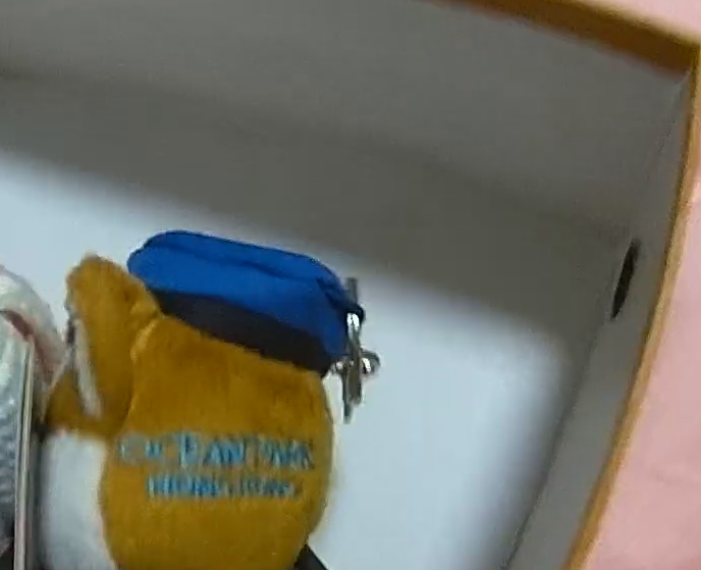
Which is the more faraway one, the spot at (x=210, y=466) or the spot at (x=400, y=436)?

The spot at (x=400, y=436).

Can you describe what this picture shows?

A brown plush toy with embroidered lettering and a blue and black part with a metal clasp sits in a box with a pale interior, next to a whitish item at the left edge.

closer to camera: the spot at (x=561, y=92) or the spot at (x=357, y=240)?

The spot at (x=561, y=92).

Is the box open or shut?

Open

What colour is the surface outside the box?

The surface outside the box is pink.

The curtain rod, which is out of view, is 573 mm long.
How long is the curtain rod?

The curtain rod is 573 mm long.

